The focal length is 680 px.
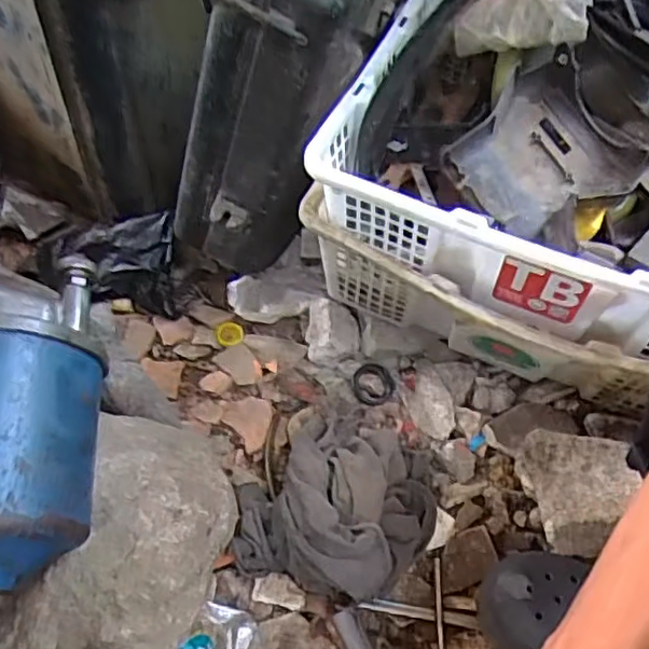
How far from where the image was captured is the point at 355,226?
0.658m

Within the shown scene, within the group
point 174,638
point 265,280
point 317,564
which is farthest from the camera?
point 265,280

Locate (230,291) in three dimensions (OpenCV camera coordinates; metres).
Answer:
(-0.111, -0.038, 0.821)

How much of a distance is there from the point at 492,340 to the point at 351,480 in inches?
8.11

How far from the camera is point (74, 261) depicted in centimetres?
47.0

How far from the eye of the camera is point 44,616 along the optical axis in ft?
1.483

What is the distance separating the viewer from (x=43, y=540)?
0.375m

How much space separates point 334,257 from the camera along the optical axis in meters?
0.705

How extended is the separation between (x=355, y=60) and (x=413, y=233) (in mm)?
176

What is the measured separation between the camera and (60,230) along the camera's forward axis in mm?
906

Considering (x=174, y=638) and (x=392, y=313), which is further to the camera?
(x=392, y=313)

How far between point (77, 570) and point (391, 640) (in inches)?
12.09

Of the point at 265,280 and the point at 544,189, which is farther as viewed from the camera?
the point at 265,280

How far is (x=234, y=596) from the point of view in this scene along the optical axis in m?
0.621

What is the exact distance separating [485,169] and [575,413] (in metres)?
0.300

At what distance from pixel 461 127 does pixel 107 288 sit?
44.5cm

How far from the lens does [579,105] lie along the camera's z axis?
0.694 meters

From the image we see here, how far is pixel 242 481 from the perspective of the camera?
70.9 cm

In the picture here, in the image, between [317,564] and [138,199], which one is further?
[138,199]

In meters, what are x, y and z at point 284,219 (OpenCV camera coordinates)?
(-0.043, -0.113, 0.757)

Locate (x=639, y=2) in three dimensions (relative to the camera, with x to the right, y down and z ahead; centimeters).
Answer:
(32.6, -33.1, 70.9)

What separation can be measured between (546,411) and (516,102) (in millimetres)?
344

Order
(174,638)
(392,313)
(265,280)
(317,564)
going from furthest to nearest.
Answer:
(265,280) → (392,313) → (317,564) → (174,638)
